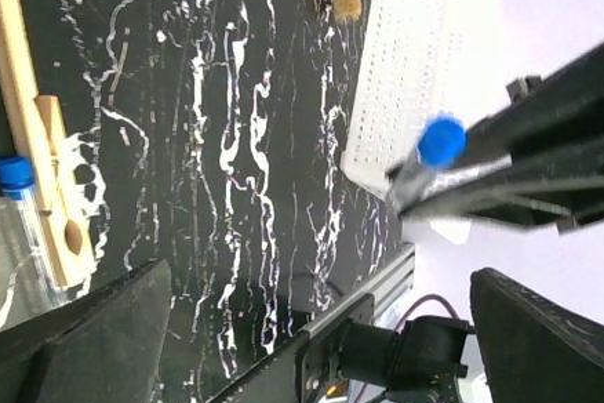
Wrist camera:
<question>With a tolerance of 0.84 in, is the gripper pointed at the blue-capped tube at <441, 142>?</question>
<answer>no</answer>
<question>how far r the fingers from the wooden stick at <68, 239>
Answer in inches.</question>
<answer>6.5 in</answer>
<question>Along the line the hand is pointing, how far ahead of the fingertips does the blue-capped tube at <441, 142> lie, in inches?</question>
<answer>1.5 in</answer>
